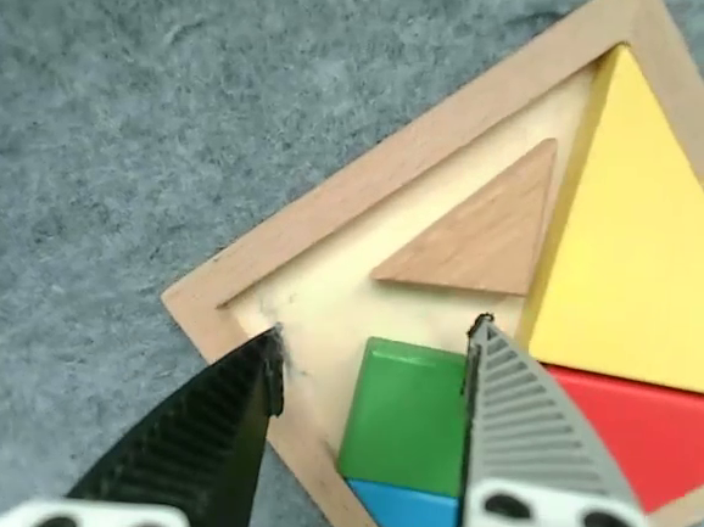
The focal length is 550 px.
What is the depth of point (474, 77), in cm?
12.2
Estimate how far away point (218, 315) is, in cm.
12.7
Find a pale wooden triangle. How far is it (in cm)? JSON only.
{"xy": [481, 236], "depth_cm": 12.1}
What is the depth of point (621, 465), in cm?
13.1
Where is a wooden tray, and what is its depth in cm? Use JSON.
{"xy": [412, 156], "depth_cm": 11.7}
